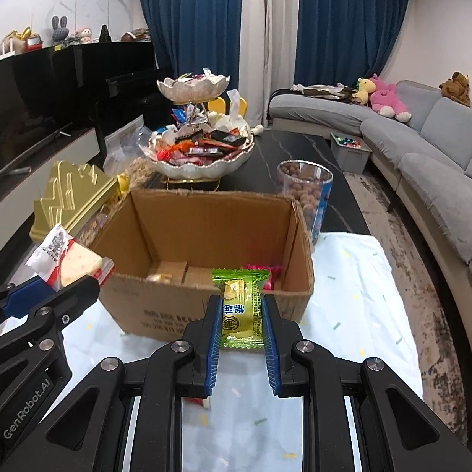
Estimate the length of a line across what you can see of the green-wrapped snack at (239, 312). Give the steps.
Real span ~ 4.2 cm
Endpoints: (239, 349), (241, 269)
Span in pixels = sqrt((241 - 239)**2 + (349 - 269)**2) = 80 px
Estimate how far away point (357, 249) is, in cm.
42.9
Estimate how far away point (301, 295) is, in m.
0.18
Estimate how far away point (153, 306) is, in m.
0.22
